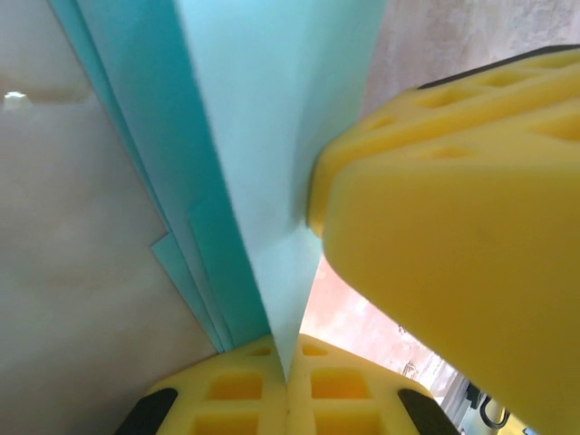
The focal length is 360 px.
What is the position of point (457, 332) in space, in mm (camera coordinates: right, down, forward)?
(20, 13, 41)

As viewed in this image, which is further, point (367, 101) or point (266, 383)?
point (367, 101)

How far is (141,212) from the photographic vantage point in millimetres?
58

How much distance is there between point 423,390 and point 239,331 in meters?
0.039

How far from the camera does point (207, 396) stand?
0.064 m

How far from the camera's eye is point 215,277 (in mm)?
73

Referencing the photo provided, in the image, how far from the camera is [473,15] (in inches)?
5.58

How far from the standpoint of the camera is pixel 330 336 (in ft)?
0.383

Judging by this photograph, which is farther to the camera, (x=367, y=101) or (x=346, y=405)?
(x=367, y=101)

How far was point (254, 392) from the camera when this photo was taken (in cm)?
7.2

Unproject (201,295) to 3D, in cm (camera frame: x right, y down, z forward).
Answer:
(-1.7, 1.5, 7.2)

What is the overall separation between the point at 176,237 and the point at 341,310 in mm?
71

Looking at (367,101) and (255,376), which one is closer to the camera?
(255,376)

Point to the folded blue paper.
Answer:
[263, 136]

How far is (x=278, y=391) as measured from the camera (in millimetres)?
63

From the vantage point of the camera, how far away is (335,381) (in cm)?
7.1

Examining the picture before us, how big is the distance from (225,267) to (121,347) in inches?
0.91

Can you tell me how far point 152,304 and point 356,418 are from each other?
0.040 meters
